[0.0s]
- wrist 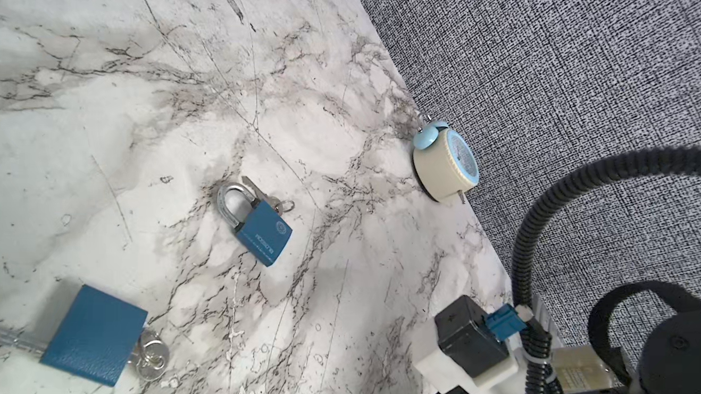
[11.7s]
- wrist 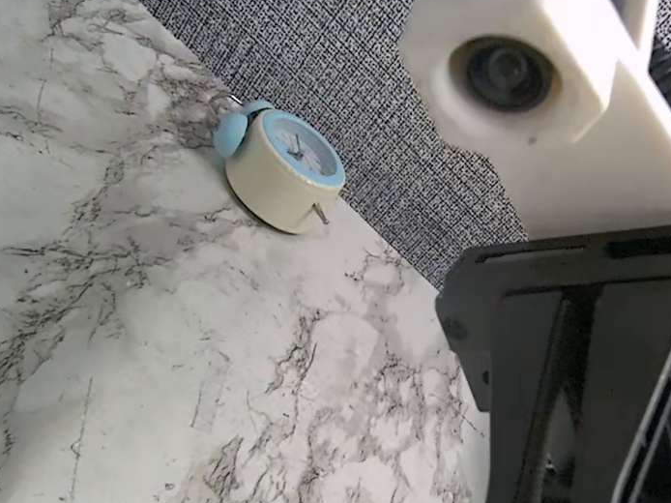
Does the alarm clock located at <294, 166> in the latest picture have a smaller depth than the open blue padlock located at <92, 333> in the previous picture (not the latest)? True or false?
False
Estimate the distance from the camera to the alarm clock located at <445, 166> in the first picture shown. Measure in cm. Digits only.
45.1
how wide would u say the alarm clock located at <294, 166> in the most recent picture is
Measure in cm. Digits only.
9.7
